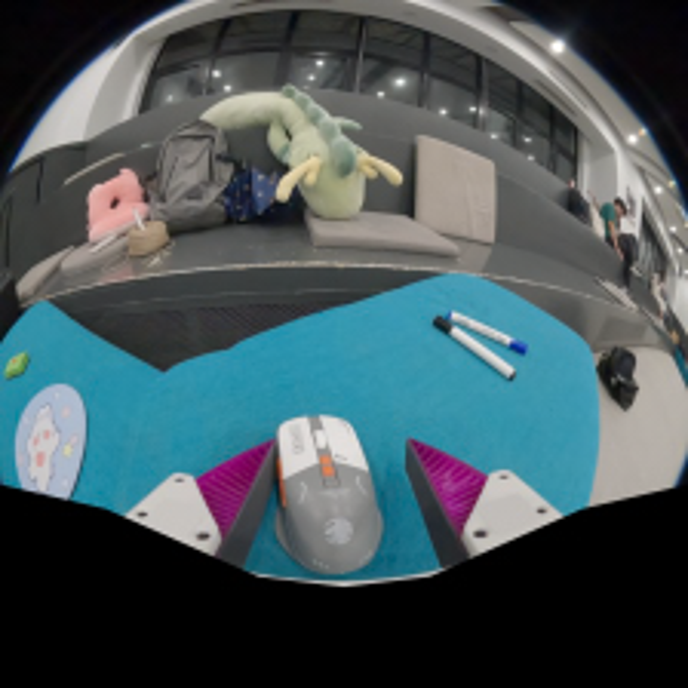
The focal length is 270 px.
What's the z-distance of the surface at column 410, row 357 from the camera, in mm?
322 mm

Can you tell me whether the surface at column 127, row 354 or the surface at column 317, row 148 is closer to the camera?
The surface at column 127, row 354

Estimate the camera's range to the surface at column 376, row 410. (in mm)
250 mm

